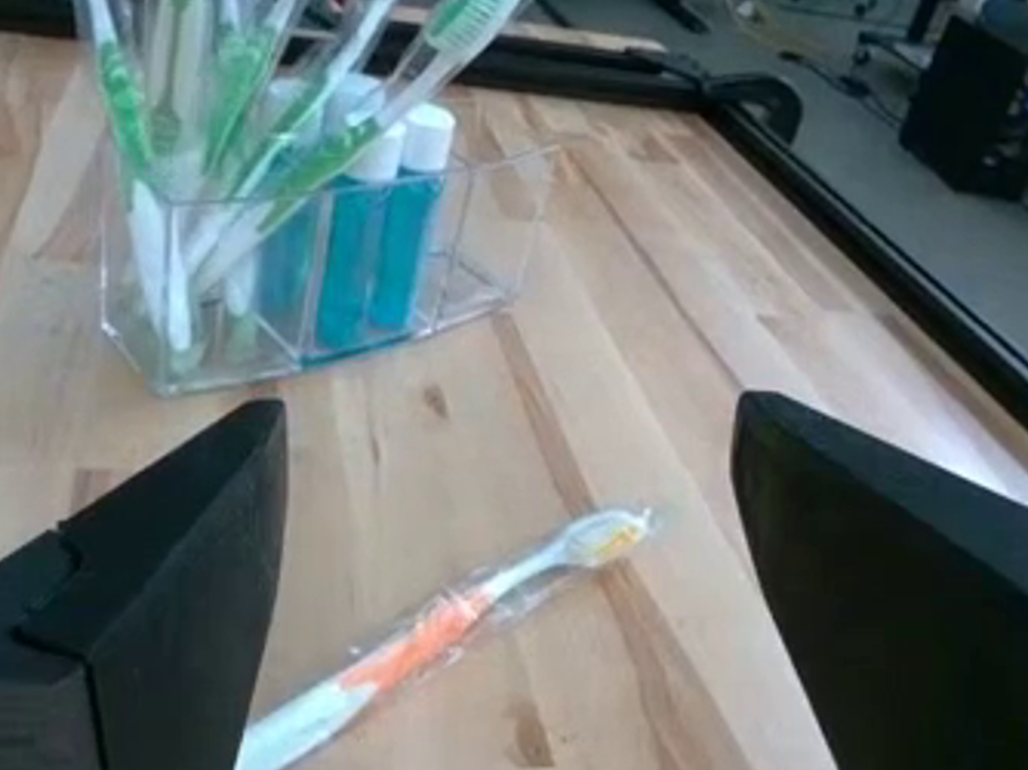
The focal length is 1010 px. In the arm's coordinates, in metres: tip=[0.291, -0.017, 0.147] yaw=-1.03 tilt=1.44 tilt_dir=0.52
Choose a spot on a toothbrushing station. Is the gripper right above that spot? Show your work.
Toothbrushing station: at (290, 269)
Going straight down, the gripper lands: below the image
Error right in the image ≈ -0.047 m
Error up in the image ≈ 0.245 m
Image right, in the arm's axes = (cos(yaw), sin(yaw)) = (cos(-1.03), sin(-1.03)) = (0.515, -0.857)
Image up, in the arm's axes = (-sin(yaw), cos(yaw)) = (0.857, 0.515)
Move = error right × image right + error up × image up = -0.047 × (0.515, -0.857) + 0.245 × (0.857, 0.515) = (0.186, 0.166) m
Goal = tip + move = (0.291, -0.017) + (0.186, 0.166) = (0.477, 0.149) m
Length of the move = √(0.186² + 0.166²) = 0.249 m
Lined up (within 0.02 m)? 0.249 ≥ 0.02, so no
